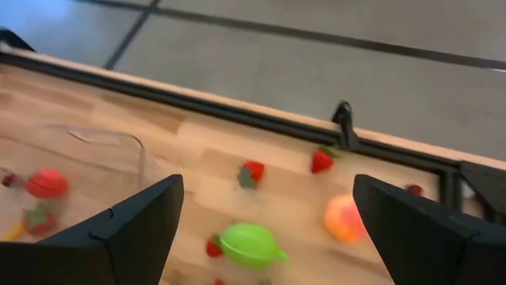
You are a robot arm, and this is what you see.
What is the maximum extent of the green fruit in inches?
Best guess, 3.2 inches.

I want to know how far the green fruit is from the camera. Report lengths in inches.
Roughly 11.9 inches.

